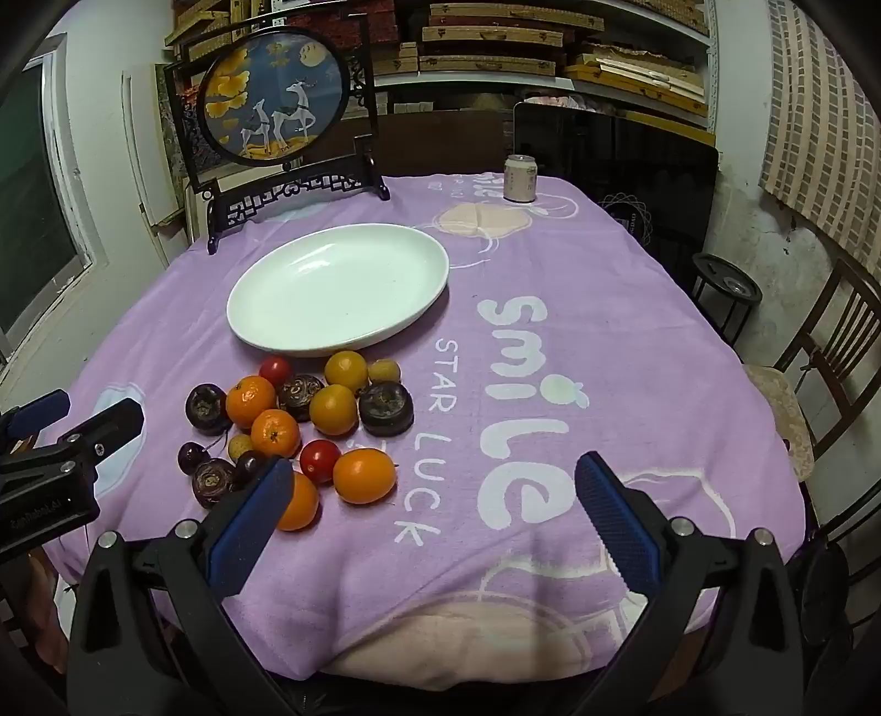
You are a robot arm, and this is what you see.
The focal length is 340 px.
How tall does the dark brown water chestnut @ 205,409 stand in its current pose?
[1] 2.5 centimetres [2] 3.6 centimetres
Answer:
2
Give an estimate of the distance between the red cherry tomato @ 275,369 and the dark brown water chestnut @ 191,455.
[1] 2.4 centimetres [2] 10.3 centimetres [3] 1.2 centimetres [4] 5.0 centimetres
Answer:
2
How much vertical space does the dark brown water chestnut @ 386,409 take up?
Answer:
2.1 centimetres.
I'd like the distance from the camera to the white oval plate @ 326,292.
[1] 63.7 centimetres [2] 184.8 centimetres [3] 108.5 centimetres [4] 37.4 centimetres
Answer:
4
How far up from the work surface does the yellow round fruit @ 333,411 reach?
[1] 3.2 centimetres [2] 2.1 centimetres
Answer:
1
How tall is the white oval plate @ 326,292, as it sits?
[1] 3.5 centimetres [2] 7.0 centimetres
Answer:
1
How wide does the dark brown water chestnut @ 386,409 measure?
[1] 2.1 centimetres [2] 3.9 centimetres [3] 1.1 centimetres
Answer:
2
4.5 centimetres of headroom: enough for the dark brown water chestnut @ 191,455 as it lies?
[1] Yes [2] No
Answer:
1
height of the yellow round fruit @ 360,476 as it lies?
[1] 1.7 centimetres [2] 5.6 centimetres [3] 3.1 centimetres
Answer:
3
